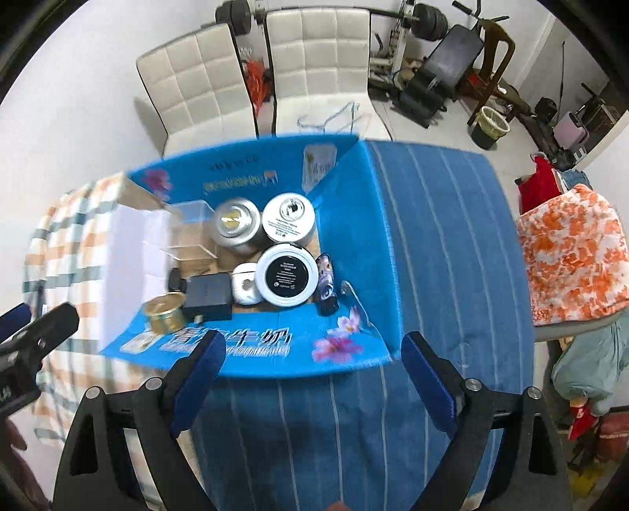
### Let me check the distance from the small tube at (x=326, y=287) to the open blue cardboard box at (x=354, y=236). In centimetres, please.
6.6

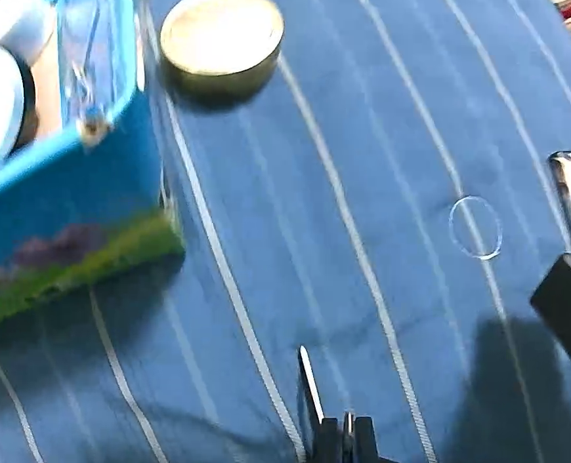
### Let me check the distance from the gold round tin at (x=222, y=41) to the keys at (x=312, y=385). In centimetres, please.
19.1

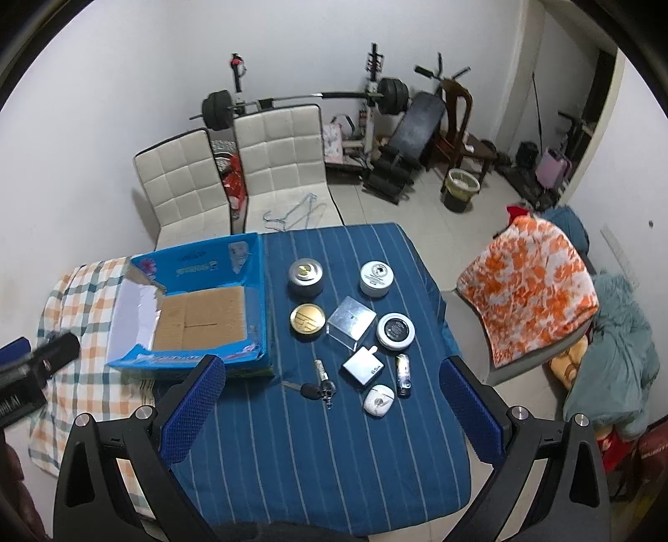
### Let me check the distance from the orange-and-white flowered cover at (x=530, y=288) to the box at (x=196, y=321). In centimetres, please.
87.0

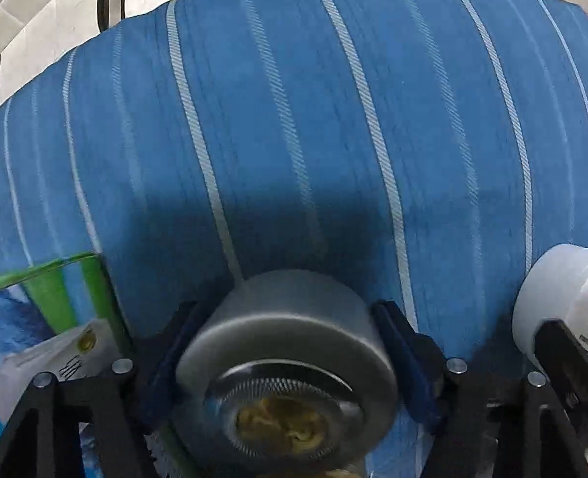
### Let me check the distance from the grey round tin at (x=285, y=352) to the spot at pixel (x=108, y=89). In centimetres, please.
13.1

